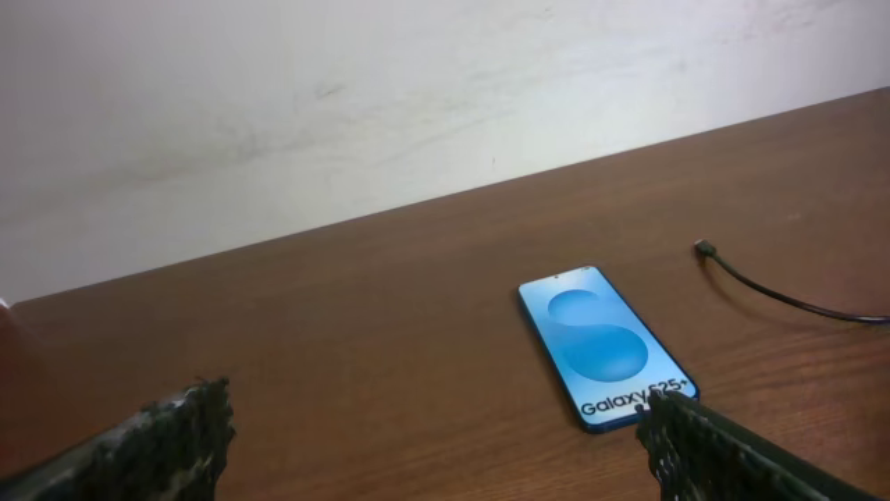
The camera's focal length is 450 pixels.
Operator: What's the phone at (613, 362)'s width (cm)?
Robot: approx. 7.6 cm
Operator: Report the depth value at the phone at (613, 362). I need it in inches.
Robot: approx. 12.1 in
